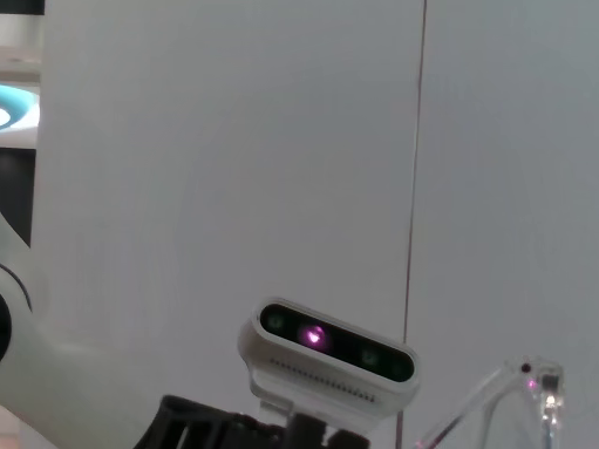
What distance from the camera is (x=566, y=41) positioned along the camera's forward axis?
0.725 m

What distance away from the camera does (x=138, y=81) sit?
757mm

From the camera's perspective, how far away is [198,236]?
75.5 cm

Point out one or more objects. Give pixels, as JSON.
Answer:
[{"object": "glasses", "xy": [523, 406]}]

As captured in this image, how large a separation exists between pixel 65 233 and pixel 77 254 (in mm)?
27

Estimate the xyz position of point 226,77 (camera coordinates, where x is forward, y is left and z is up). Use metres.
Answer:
(0.751, 0.077, 0.155)

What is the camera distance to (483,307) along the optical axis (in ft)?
2.419

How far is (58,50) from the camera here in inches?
30.00

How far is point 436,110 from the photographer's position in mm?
736

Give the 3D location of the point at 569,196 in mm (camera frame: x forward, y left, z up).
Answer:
(729, -273, 28)

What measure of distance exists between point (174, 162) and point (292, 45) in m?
0.176

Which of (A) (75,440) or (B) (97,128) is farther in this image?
(B) (97,128)

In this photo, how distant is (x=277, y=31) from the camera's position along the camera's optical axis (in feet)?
2.448

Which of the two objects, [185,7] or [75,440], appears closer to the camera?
[75,440]

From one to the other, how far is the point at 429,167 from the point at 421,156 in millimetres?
14

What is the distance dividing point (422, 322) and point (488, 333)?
6.7cm

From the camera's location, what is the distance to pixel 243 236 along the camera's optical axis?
2.467ft
